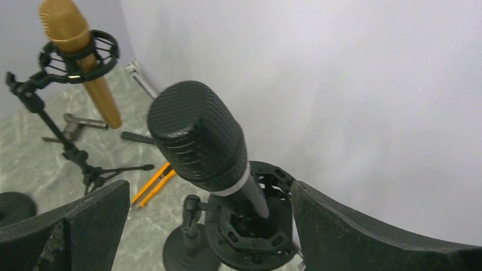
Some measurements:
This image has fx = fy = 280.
Q: Please tell me the depth of the small tripod stand located at (23,88) as seen from the camera.
(A) 17.3 cm
(B) 31.5 cm
A: B
Q: How far should I advance the hand so its fingertips are level with the black microphone located at (194,126)? (in centimetres)
A: 0.8 cm.
Q: How far left/right must the TCP travel to sit in line with the small tripod stand located at (23,88)?
(A) left by 22.2 cm
(B) right by 22.2 cm
A: A
Q: Sideways adjustment for the black microphone located at (194,126)? (in centimetres)
A: Left by 0.5 cm.
